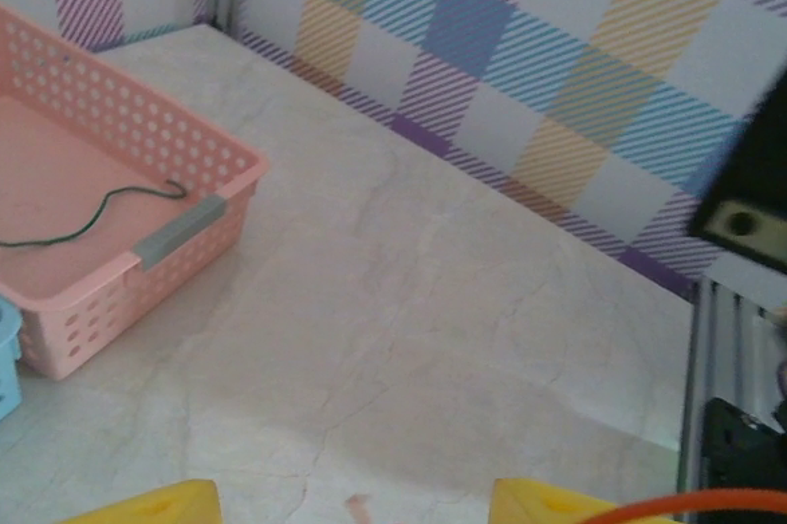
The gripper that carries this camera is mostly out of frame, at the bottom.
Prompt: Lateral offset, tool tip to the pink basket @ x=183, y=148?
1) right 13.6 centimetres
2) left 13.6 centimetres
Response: 2)

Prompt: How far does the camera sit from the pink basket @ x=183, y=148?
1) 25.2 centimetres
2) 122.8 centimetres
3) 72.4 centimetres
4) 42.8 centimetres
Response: 4)

